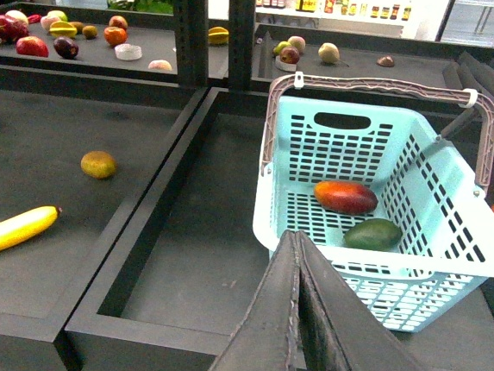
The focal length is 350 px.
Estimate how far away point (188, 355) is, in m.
0.380
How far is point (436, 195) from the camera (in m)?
0.511
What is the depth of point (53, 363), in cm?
39.7
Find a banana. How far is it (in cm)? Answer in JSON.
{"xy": [15, 228], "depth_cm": 54.5}
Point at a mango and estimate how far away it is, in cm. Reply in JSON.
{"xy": [347, 197], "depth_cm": 63.9}
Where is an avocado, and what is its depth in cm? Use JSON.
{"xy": [372, 233], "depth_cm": 56.2}
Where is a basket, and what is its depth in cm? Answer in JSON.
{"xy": [463, 240], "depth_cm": 42.9}
